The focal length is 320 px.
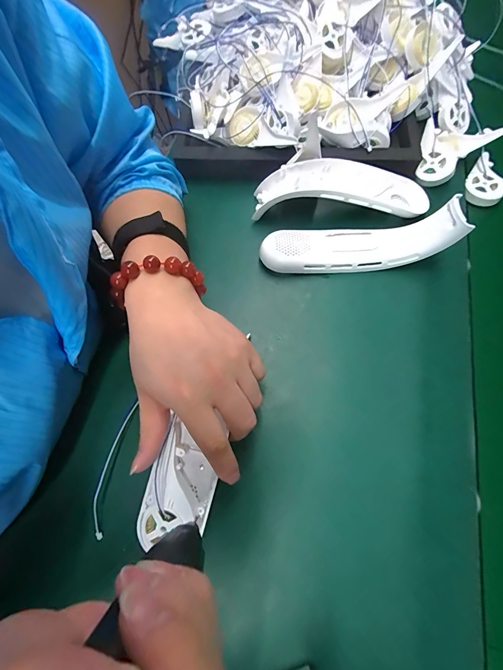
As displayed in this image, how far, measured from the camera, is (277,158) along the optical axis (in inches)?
15.12

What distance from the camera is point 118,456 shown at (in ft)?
0.943

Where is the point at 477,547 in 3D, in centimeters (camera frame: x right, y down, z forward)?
(17.6, 16.6, 24.7)

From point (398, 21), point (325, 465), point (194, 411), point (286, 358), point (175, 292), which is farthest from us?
point (398, 21)

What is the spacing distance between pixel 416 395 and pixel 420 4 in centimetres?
47.8

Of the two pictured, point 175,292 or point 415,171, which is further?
point 415,171

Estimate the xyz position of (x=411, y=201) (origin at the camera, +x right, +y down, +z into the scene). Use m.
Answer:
(0.188, -0.157, 0.371)

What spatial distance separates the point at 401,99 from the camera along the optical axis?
0.390m

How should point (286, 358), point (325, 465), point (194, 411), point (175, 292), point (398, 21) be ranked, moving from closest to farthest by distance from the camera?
point (194, 411) → point (175, 292) → point (325, 465) → point (286, 358) → point (398, 21)

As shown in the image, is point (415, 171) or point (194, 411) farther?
point (415, 171)

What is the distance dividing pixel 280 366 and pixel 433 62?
0.412 m

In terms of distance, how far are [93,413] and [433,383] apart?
0.325 m

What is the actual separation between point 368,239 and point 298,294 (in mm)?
93

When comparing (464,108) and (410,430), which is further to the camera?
(464,108)

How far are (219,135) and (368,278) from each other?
10.40 inches

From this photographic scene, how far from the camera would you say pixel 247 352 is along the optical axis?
0.829 ft

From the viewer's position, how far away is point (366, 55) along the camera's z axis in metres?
0.383

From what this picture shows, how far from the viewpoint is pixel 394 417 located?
295mm

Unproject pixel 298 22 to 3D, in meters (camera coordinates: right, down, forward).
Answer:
(0.057, -0.372, 0.376)

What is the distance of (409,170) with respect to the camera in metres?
0.376

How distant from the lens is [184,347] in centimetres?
23.0

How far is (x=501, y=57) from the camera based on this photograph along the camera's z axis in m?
0.471

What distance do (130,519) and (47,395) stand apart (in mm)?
134
